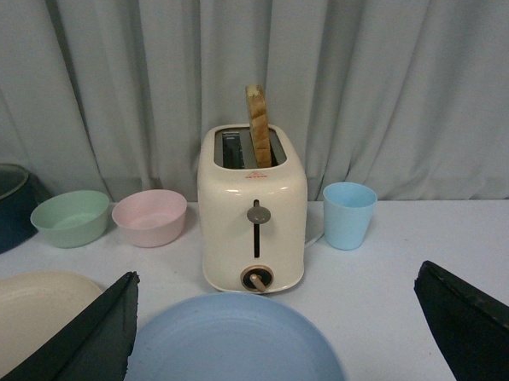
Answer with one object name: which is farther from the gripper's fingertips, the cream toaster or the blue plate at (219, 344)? the blue plate
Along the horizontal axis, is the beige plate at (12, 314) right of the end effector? no
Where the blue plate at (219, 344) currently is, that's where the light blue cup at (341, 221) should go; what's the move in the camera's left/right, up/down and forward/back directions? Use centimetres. 16.6 cm to the left, 12.6 cm down, 11.5 cm back
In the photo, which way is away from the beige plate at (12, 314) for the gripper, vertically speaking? up
